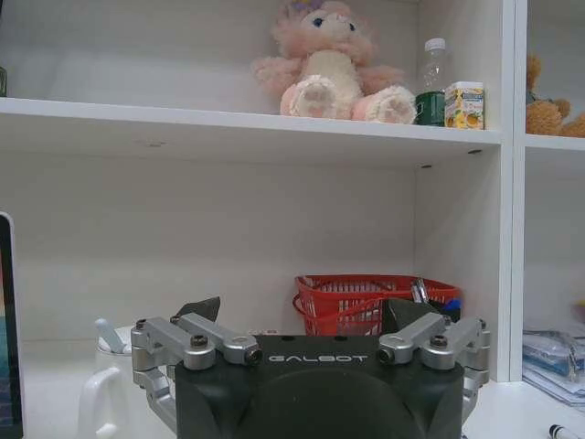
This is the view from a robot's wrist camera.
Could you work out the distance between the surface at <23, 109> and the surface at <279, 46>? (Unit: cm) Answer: 40.1 centimetres
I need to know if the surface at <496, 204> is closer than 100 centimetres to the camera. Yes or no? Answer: yes
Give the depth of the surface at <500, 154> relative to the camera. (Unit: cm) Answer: 49.4 centimetres
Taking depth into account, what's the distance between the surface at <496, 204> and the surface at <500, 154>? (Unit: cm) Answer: 7.0 centimetres
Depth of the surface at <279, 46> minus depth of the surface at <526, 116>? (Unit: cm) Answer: 9.7 centimetres
